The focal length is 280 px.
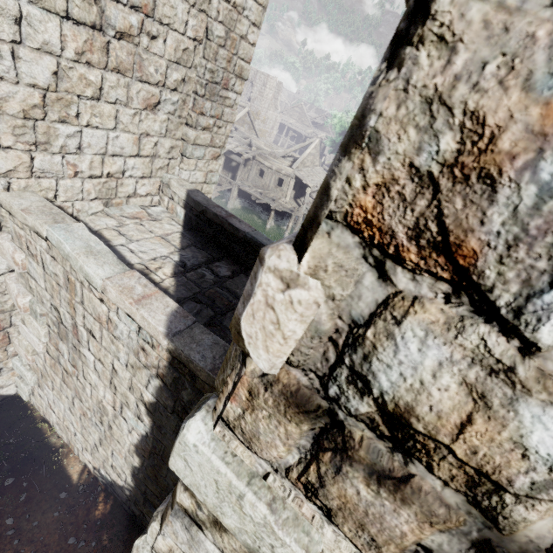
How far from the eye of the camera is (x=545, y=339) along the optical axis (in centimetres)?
47

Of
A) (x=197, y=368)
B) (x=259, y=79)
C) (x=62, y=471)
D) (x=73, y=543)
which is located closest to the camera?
(x=197, y=368)

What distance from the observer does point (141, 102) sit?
17.8 ft

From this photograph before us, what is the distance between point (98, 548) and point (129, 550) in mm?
599

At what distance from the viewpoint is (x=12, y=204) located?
410 centimetres

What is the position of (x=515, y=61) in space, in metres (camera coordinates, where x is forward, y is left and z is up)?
(0.39, -0.33, 0.30)

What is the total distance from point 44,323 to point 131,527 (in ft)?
15.5

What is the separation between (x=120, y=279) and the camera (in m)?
3.65

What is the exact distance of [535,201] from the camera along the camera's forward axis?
1.38ft

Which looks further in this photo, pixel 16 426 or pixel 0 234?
pixel 16 426

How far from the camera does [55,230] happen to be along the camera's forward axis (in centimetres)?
382

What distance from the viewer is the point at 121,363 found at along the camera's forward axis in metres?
4.03

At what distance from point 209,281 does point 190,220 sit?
2.17 metres

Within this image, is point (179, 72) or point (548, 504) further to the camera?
point (179, 72)

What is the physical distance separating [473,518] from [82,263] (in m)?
4.31

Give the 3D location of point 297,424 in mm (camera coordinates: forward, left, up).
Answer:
(820, -62, -433)

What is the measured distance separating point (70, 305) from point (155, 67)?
4.55 meters

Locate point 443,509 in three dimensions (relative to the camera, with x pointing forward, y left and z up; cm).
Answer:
(67, -40, -56)

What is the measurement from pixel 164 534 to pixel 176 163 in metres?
7.10

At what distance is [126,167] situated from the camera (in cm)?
598

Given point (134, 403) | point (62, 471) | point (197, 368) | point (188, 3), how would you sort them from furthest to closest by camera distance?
point (62, 471) > point (188, 3) > point (134, 403) > point (197, 368)

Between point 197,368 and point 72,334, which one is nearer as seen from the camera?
point 197,368

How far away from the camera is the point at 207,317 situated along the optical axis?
4.72 meters
